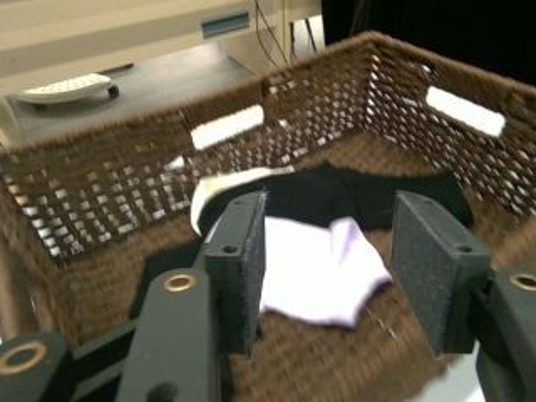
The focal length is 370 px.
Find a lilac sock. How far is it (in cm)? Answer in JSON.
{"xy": [322, 272], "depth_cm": 29.7}
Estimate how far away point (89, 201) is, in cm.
30.3
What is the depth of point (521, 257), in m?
0.19
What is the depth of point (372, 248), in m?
0.32
